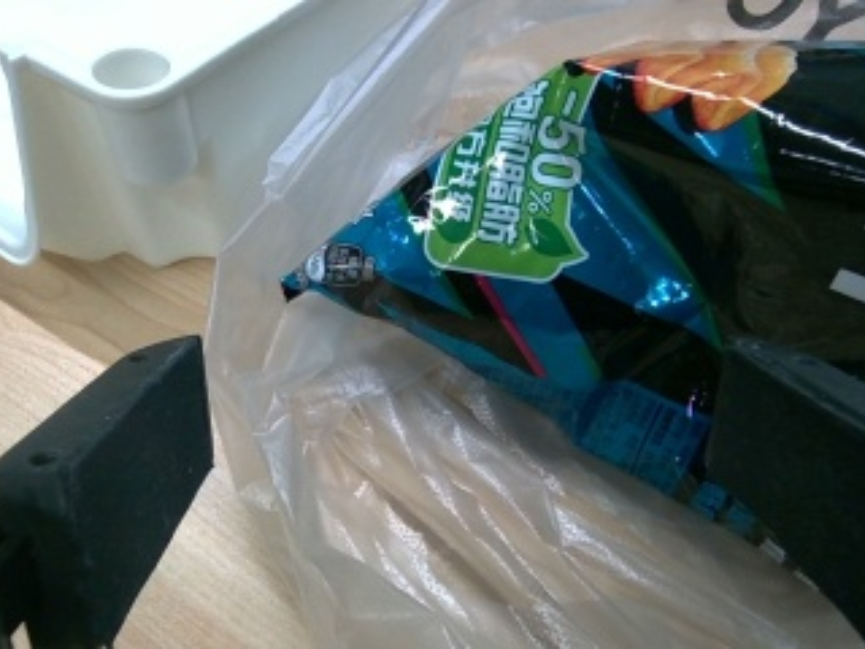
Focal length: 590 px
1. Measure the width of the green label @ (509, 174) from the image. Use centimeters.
Roughly 3.2cm.
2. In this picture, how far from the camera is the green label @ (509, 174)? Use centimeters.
Depth: 13.2cm.
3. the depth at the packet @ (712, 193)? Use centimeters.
Somewhere near 11.5cm.
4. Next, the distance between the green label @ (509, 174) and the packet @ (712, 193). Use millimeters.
41mm or so.
